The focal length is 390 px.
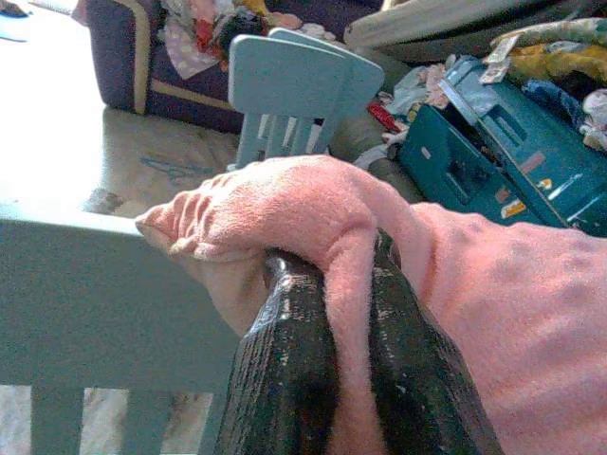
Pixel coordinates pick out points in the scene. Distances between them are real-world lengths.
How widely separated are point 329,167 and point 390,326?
2.08 inches

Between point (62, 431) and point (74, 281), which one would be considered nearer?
point (74, 281)

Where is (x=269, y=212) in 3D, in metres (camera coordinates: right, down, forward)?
(-0.009, -0.004, 0.088)

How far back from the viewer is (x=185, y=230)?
151 mm

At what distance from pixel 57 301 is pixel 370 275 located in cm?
34.4

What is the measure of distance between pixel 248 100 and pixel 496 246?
0.909 metres

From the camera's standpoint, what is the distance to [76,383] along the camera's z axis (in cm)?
37.8

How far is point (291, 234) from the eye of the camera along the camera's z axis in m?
0.082

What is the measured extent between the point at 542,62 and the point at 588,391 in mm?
948

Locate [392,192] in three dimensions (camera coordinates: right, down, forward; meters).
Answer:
(0.027, -0.012, 0.128)

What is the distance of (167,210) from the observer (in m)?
0.171

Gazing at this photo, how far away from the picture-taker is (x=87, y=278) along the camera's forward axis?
32.0 centimetres

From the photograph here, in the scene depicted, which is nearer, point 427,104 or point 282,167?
point 282,167

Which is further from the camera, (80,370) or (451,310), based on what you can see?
(80,370)

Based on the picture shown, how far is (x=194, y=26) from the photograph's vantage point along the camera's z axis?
4.786ft

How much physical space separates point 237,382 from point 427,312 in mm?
35

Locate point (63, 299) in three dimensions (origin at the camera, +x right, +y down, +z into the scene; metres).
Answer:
(-0.209, 0.060, 0.325)

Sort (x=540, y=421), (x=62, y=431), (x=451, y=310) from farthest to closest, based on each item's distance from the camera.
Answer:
(x=62, y=431)
(x=451, y=310)
(x=540, y=421)

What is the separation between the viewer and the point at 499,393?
0.091 meters

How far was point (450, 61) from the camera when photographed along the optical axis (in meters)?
1.007

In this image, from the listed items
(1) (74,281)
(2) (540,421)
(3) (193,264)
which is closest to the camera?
(2) (540,421)

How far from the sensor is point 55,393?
38.1 cm

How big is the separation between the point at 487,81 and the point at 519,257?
2.874 feet
